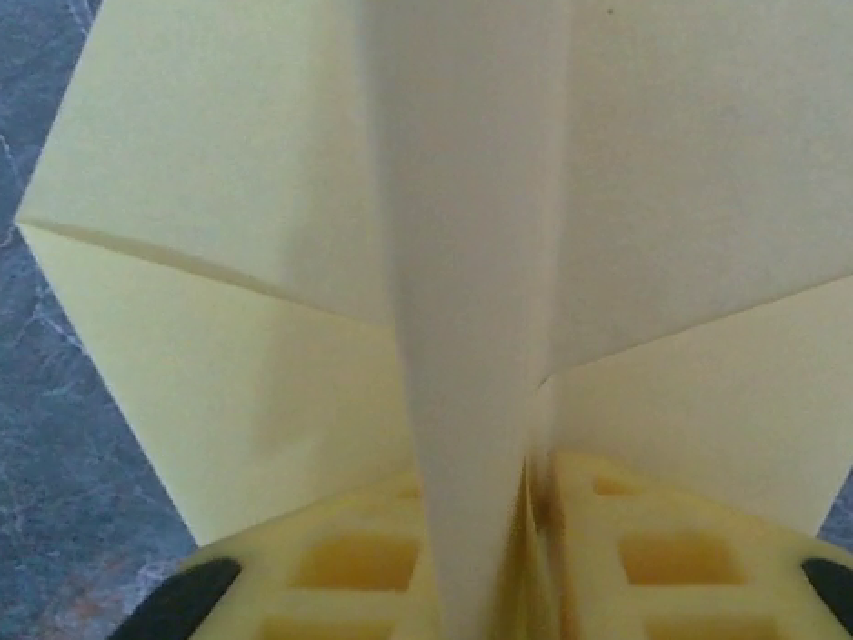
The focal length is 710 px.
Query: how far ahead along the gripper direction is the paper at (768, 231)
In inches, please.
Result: Looking down the gripper's axis, the fingertips are behind the paper at (768, 231) by 0.4 inches.
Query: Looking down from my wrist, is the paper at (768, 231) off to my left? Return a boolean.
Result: false
